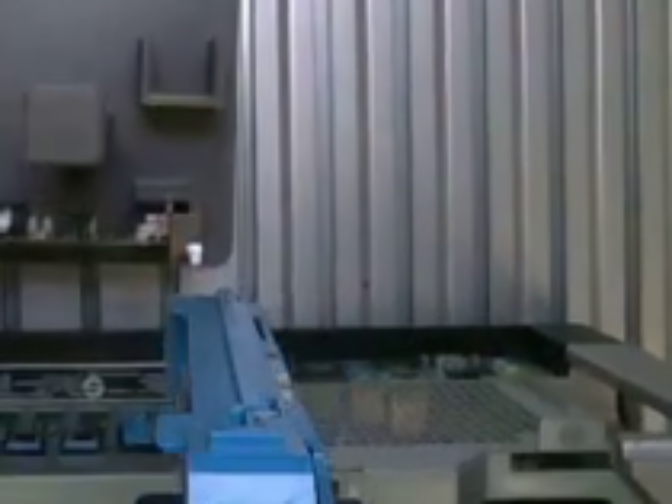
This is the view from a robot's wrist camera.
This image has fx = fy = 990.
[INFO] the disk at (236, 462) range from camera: 5 inches
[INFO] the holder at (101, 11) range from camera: 18 inches
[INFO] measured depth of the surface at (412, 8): 20 inches
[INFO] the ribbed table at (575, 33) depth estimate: 20 inches
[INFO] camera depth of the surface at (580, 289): 21 inches
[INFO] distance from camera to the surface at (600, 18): 20 inches
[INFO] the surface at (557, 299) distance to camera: 21 inches
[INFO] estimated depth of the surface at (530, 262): 21 inches
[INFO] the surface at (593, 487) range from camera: 15 inches
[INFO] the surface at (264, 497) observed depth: 5 inches
